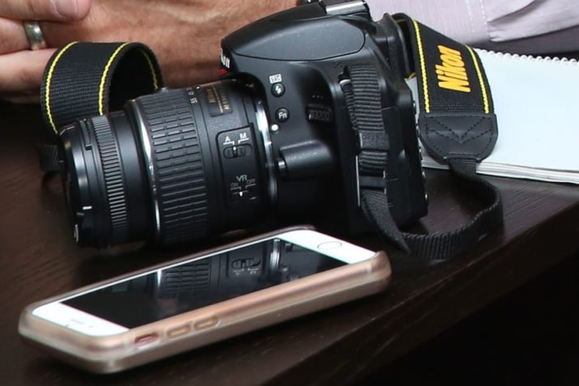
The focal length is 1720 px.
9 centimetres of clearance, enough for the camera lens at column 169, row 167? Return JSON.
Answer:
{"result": true}
